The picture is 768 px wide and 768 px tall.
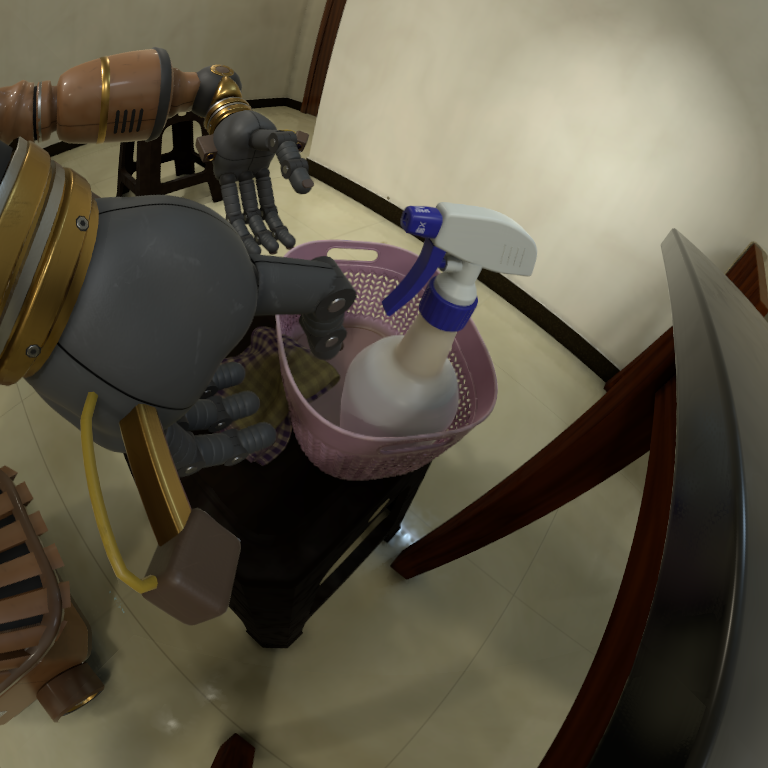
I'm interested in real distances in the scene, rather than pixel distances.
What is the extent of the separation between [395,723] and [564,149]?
5.410 feet

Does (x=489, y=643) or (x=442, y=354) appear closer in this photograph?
(x=442, y=354)

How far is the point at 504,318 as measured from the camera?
1375mm

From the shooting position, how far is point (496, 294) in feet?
4.81

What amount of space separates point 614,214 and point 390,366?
1.21m

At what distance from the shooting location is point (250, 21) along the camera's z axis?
5.729ft

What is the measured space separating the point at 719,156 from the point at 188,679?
1.88 metres

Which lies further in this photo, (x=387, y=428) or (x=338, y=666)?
(x=338, y=666)

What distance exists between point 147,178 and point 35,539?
1.29 m

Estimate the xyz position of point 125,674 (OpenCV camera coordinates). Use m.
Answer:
(-0.491, 0.552, 0.424)

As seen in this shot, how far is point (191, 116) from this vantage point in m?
1.01

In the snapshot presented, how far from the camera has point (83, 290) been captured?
64mm

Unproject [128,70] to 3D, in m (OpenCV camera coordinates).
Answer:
(-0.265, -0.325, 0.218)

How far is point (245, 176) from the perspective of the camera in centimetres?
36.0

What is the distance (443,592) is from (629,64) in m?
1.58

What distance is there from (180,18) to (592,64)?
2625 millimetres

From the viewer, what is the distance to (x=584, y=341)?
1.31 metres

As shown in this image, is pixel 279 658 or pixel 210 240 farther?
pixel 279 658

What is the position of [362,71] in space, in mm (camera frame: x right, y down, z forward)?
(-94, -1373, 1221)

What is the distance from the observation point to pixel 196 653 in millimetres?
505

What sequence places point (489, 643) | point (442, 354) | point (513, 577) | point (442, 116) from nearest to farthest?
1. point (442, 354)
2. point (489, 643)
3. point (513, 577)
4. point (442, 116)

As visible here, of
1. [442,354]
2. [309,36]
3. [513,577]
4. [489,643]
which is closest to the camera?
[442,354]

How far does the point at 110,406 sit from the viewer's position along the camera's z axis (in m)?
0.08
